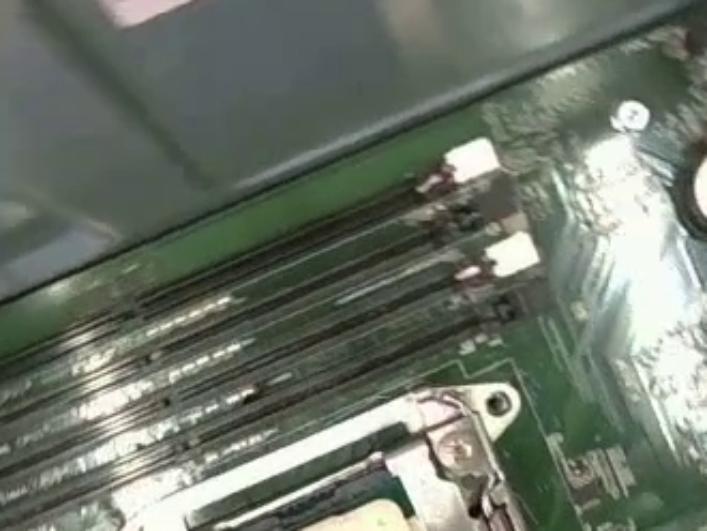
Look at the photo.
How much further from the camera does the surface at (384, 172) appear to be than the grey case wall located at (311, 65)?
6.1 centimetres
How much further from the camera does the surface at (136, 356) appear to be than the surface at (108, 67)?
8.8 centimetres
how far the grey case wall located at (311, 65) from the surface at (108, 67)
3.8 centimetres
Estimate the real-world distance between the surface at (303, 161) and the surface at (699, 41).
9.2 centimetres
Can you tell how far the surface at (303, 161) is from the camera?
18.2 centimetres
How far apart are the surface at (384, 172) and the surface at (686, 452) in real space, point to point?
9.1 centimetres
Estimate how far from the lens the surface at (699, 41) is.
19.3 centimetres
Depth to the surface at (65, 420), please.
18.2 centimetres
